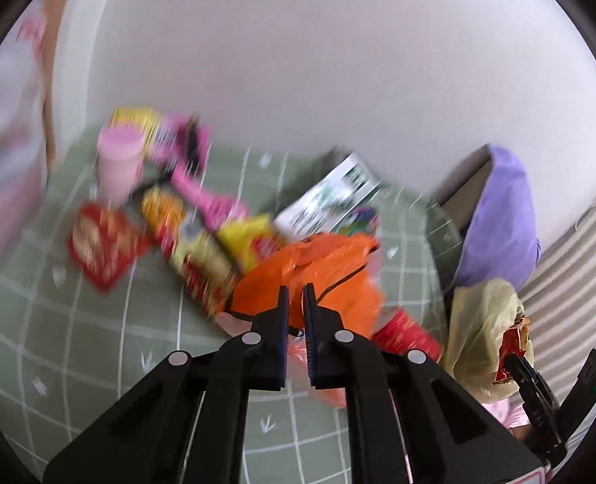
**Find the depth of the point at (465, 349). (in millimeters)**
The depth is 251 mm.

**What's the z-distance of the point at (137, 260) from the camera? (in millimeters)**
Roughly 170 mm.

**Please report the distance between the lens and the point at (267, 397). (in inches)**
Its depth is about 6.6 in.

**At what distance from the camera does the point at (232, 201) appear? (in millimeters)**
252 mm.

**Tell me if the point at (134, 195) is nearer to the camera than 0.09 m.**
No.

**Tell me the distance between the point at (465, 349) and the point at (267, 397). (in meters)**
Looks like 0.286 m.

